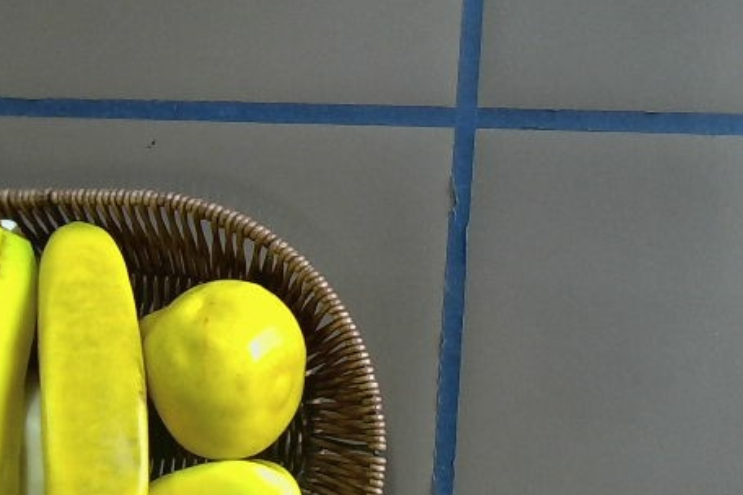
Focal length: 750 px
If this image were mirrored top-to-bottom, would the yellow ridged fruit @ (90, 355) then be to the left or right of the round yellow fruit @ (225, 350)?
Left

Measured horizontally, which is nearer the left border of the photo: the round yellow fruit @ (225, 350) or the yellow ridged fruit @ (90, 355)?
The yellow ridged fruit

